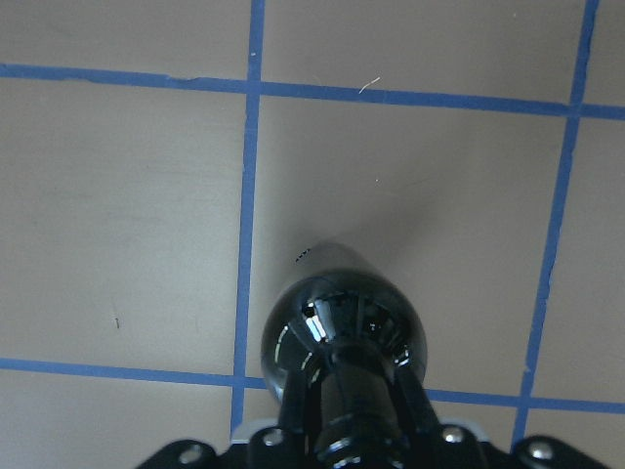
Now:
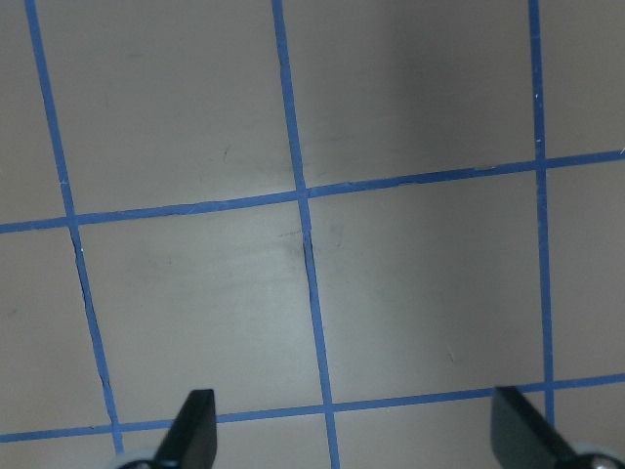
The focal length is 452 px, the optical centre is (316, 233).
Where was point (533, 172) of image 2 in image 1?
[243, 96]
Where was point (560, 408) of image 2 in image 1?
[249, 413]
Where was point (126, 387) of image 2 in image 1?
out of view
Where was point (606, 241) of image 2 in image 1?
[328, 207]
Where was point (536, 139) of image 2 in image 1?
[251, 52]
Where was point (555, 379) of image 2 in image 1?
[247, 374]
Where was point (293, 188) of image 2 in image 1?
out of view
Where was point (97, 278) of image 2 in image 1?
out of view
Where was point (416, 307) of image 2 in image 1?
[76, 247]
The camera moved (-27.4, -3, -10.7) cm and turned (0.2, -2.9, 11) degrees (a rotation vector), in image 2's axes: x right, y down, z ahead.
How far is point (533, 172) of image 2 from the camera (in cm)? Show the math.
Match in image 1: (243, 96)
Lens distortion: small
Without the rotation = (243, 96) rotated by (-0.2, 2.9, -11) degrees = (242, 113)
Parallax in x = 242 - 533 = -291 px
Pixels from centre = 242 - 316 = -74 px
Depth = (focal length * move right - pixels from centre * move ahead) / parallax = (452 * (-27.4) - (-74) * (-10.7)) / (-291) = (-12384.8 - 791.8) / (-291) = -13176.6 / (-291) = 45.3 cm
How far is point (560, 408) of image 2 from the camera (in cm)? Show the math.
Match in image 1: (249, 413)
Lens distortion: small
Without the rotation = (249, 413) rotated by (-0.2, 2.9, -11) degrees = (308, 421)
Parallax in x = 308 - 560 = -252 px
Pixels from centre = 308 - 316 = -8 px
Depth = (focal length * move right - pixels from centre * move ahead) / parallax = (452 * (-27.4) - (-8) * (-10.7)) / (-252) = (-12384.8 - 85.6) / (-252) = -12470.4 / (-252) = 49.5 cm
